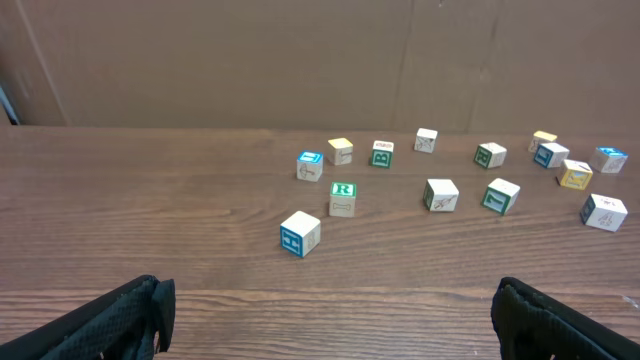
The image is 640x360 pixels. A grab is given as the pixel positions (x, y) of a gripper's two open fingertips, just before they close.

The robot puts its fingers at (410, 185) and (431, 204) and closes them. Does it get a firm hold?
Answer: No

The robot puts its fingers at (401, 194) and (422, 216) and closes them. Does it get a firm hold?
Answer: No

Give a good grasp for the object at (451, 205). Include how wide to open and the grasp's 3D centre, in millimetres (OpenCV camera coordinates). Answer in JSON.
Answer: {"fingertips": [[418, 201], [459, 202]], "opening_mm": 53, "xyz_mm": [150, 27, 411]}

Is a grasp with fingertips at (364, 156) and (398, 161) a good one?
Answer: Yes

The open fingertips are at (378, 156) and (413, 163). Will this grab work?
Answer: No

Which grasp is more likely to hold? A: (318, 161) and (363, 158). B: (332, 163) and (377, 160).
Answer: A

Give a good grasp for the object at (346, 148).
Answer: [[327, 163], [356, 155]]

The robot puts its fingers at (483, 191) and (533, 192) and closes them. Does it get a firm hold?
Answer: No

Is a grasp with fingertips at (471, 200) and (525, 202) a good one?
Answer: Yes

